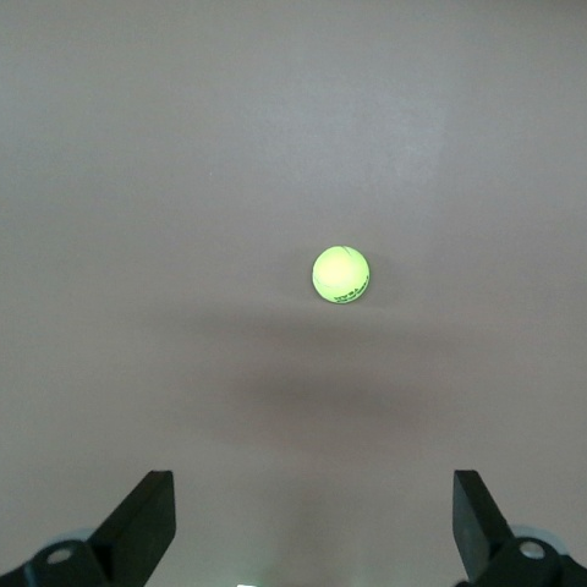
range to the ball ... 53.4 cm.
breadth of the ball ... 6.6 cm.
